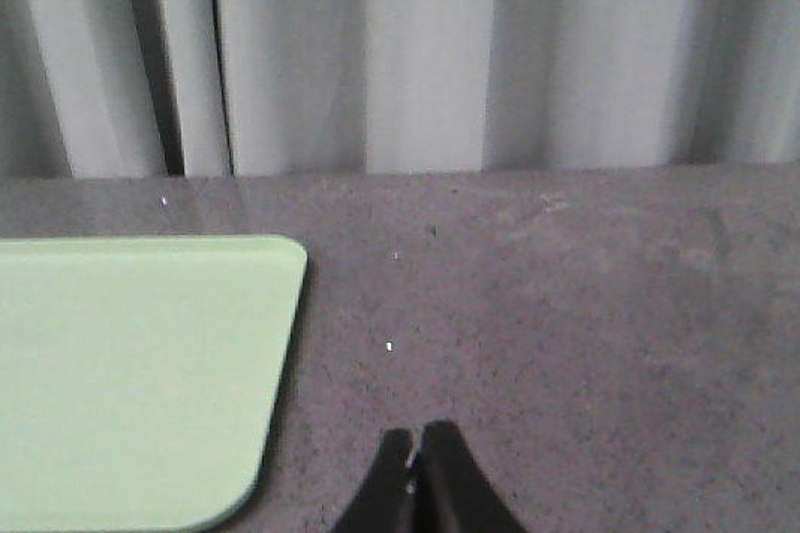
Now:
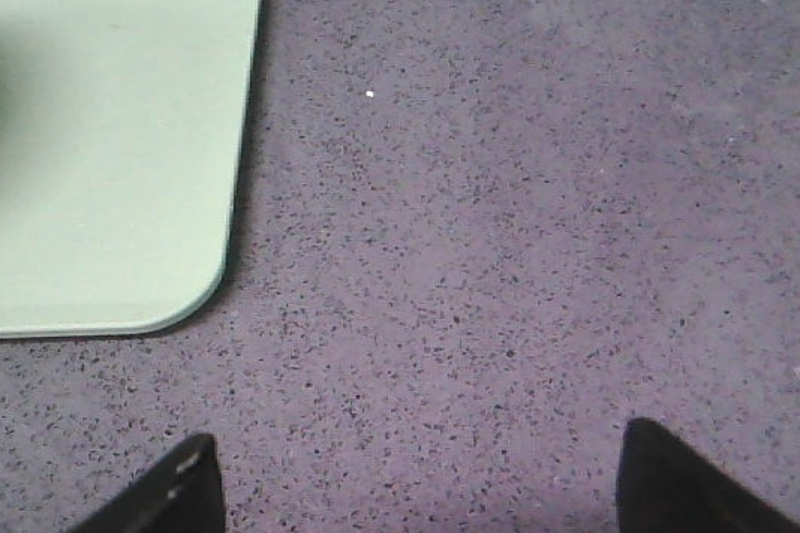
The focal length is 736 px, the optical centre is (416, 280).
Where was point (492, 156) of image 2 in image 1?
[492, 394]
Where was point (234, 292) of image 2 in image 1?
[263, 504]
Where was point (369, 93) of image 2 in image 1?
[388, 345]
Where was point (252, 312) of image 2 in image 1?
[278, 521]
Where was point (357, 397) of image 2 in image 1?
out of view
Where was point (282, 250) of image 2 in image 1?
[308, 469]
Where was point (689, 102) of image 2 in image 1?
[660, 355]
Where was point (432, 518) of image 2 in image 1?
out of view
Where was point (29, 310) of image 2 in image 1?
[81, 516]
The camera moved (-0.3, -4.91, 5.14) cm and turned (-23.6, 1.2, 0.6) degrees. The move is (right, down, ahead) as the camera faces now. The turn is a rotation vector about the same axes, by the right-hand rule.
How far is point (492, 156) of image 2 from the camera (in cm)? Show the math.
Same point in image 1: (492, 394)
Lens distortion: small
With the camera's turn undone = (492, 394) rotated by (23.6, -1.2, -0.6) degrees = (477, 85)
Disparity in y = 85 − 156 = -71 px
Pixels from centre = 85 − 280 = -195 px
Depth = (focal length × move down − pixels from centre × move ahead) / disparity = (736 × (-4.91) − (-195) × 5.14) / (-71) = (-3613.76 − (-1002.3)) / (-71) = -2611.46 / (-71) = 36.8 cm
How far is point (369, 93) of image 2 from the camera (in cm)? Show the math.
Same point in image 1: (388, 345)
Lens distortion: small
With the camera's turn undone = (388, 345) rotated by (23.6, -1.2, -0.6) degrees = (370, 33)
Disparity in y = 33 − 93 = -60 px
Pixels from centre = 33 − 280 = -247 px
Depth = (focal length × move down − pixels from centre × move ahead) / disparity = (736 × (-4.91) − (-247) × 5.14) / (-60) = (-3613.76 − (-1269.58)) / (-60) = -2344.18 / (-60) = 39.1 cm
